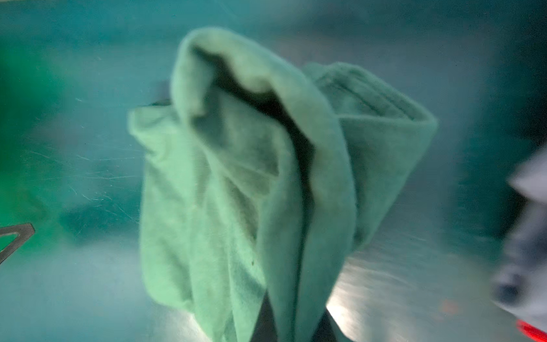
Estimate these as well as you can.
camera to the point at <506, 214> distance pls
Roughly 171 mm.
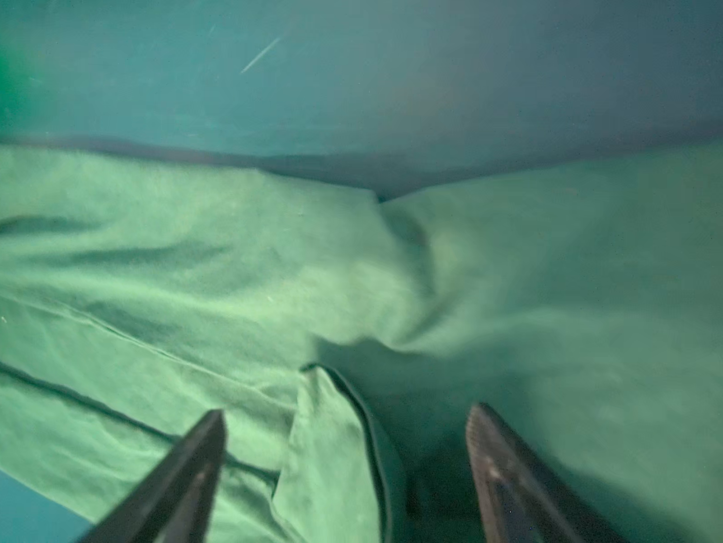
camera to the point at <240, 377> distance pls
Roughly 180 mm.
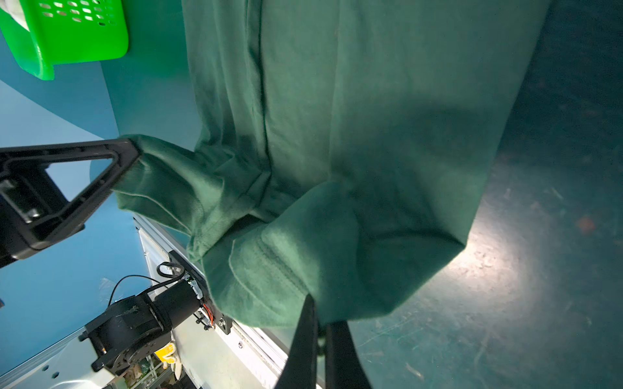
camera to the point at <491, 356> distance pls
Roughly 145 mm.
